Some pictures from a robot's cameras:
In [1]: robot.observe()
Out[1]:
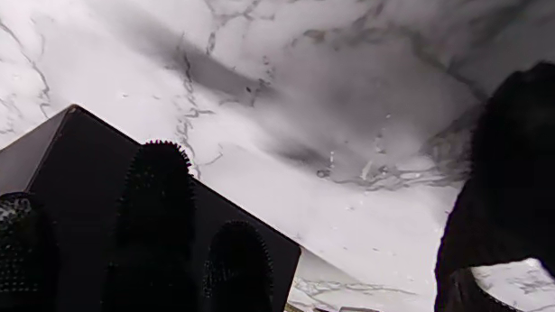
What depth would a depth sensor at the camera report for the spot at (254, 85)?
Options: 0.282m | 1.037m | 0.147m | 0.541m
0.147m
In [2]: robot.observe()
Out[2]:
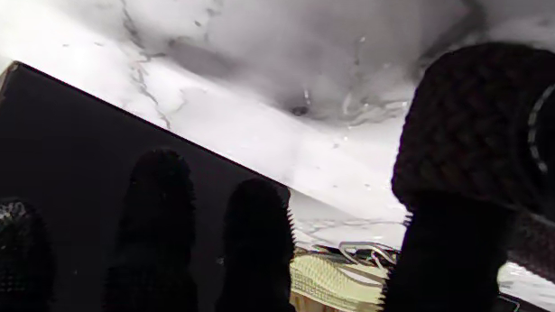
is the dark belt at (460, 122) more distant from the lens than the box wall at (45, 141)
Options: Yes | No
No
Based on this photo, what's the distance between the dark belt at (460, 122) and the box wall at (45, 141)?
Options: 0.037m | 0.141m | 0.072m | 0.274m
0.141m
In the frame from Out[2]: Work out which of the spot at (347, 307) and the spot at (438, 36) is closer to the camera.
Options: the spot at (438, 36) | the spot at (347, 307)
the spot at (438, 36)
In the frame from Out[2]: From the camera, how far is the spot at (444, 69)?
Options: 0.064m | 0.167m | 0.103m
0.103m
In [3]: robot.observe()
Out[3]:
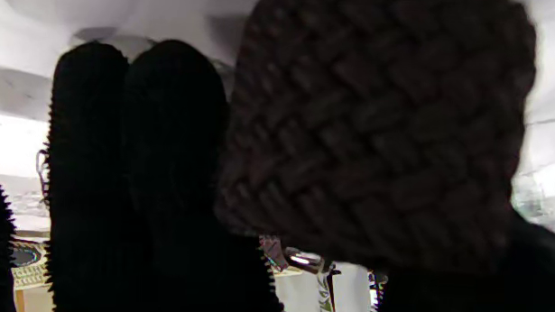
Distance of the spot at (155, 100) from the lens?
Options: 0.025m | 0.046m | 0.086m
0.086m
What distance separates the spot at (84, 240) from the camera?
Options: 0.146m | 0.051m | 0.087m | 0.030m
0.087m
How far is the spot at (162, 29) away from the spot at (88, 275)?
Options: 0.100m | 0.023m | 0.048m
0.048m
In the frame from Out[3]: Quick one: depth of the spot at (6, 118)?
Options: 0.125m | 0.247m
0.125m
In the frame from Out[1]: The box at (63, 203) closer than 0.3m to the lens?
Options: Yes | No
Yes
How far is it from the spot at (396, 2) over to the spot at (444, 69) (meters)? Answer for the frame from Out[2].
0.017m
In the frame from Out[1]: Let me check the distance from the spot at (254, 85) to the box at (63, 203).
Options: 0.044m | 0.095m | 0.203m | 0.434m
0.095m
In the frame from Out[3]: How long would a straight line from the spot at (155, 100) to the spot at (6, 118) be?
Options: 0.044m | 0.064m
0.064m
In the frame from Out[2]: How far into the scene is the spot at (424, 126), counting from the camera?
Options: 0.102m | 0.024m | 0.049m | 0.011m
0.102m
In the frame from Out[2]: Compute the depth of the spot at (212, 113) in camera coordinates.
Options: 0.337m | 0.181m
0.181m
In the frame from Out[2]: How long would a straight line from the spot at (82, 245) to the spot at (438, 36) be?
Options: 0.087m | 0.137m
0.137m
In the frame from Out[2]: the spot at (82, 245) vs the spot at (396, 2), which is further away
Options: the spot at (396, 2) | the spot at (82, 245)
the spot at (82, 245)
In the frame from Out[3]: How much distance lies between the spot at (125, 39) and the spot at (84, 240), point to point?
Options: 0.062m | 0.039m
0.039m
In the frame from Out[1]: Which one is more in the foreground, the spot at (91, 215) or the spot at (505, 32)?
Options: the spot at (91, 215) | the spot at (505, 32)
the spot at (505, 32)
